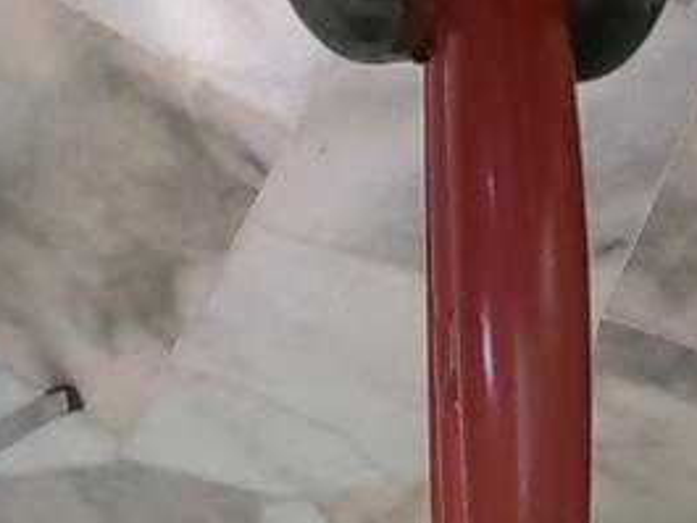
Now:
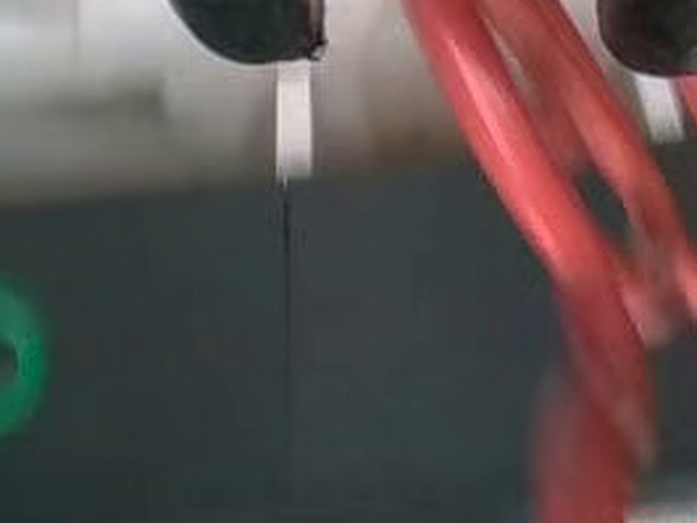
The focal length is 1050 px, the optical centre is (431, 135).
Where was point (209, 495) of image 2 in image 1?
out of view
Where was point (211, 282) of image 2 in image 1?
out of view
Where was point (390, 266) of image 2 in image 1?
out of view
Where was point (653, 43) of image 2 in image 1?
on the gripper
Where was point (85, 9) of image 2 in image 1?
out of view
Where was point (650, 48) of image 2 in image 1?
on the gripper
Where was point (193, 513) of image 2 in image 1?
out of view
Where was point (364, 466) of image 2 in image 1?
out of view
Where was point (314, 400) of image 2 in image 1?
out of view
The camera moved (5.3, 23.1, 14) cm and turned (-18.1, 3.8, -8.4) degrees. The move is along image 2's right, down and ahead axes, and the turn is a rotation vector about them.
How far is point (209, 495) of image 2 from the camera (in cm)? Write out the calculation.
Match in image 1: out of view, so can't triangulate
Depth ≈ 81.1 cm
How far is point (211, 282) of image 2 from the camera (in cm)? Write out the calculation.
Match in image 1: out of view, so can't triangulate
Depth ≈ 92.0 cm
